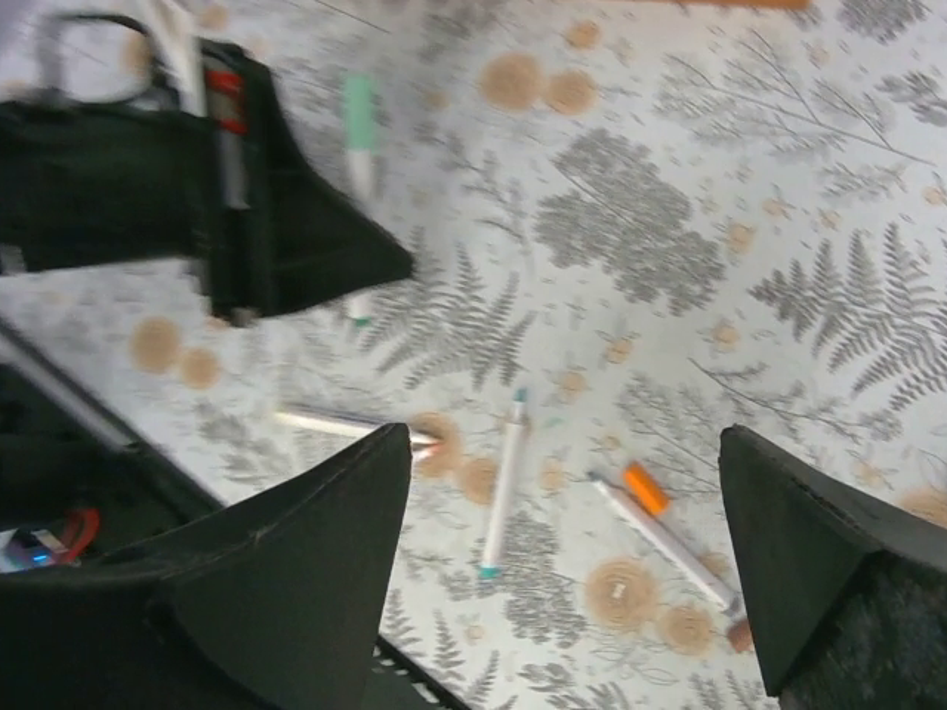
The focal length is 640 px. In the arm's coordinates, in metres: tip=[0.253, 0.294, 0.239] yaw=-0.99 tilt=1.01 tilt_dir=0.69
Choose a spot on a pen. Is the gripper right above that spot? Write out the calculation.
Pen: at (515, 428)
Going straight down, the gripper lands at: (640, 437)
Offset right in the image ≈ -0.073 m
Offset up in the image ≈ 0.005 m
Image right, in the arm's axes = (cos(yaw), sin(yaw)) = (cos(-0.99), sin(-0.99)) = (0.549, -0.836)
Image up, in the arm's axes = (-sin(yaw), cos(yaw)) = (0.836, 0.549)
Move = offset right × image right + offset up × image up = -0.073 × (0.549, -0.836) + 0.005 × (0.836, 0.549) = (-0.036, 0.064) m
Goal = tip + move = (0.253, 0.294) + (-0.036, 0.064) = (0.217, 0.358) m
Length of the move = √((-0.036)² + 0.064²) = 0.073 m
Lined up (within 0.02 m)? 0.073 ≥ 0.02, so no
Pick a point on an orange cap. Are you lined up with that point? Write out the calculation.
Orange cap: at (645, 491)
Going straight down, the gripper lands at: (640, 437)
Offset right in the image ≈ 0.003 m
Offset up in the image ≈ -0.032 m
Image right, in the arm's axes = (cos(yaw), sin(yaw)) = (cos(-0.99), sin(-0.99)) = (0.549, -0.836)
Image up, in the arm's axes = (-sin(yaw), cos(yaw)) = (0.836, 0.549)
Move = offset right × image right + offset up × image up = 0.003 × (0.549, -0.836) + (-0.032) × (0.836, 0.549) = (-0.025, -0.020) m
Goal = tip + move = (0.253, 0.294) + (-0.025, -0.020) = (0.228, 0.274) m
Length of the move = √((-0.025)² + (-0.020)²) = 0.032 m
Lined up (within 0.02 m)? 0.032 ≥ 0.02, so no
